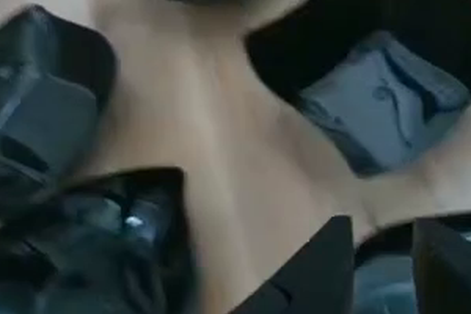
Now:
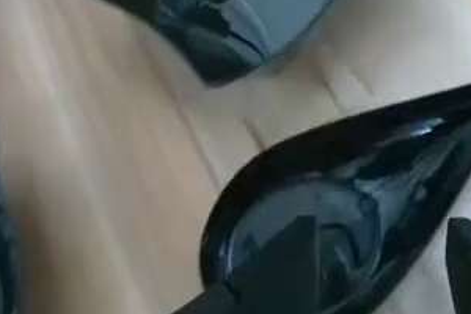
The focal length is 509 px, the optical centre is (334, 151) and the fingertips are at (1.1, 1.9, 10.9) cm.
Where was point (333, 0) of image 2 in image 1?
[448, 127]
